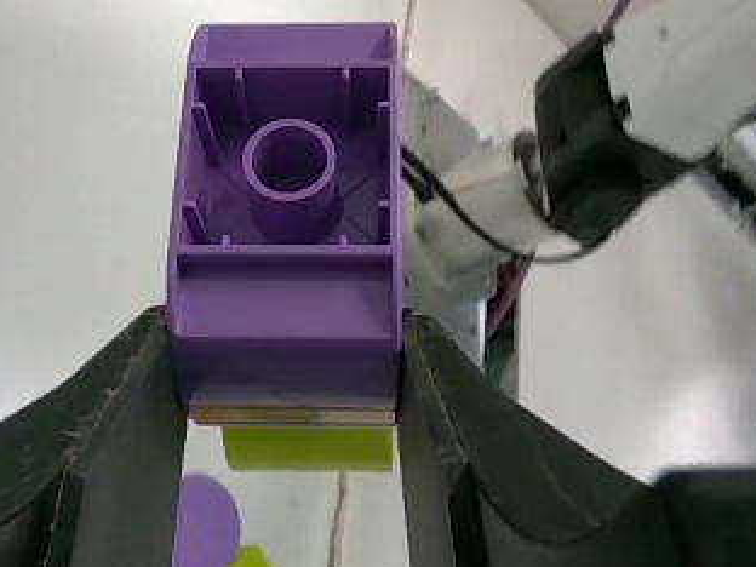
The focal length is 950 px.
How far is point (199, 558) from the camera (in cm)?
34.8
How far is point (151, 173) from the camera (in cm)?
44.4
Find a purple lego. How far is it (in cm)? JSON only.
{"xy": [284, 243], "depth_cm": 14.3}
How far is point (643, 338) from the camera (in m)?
0.750
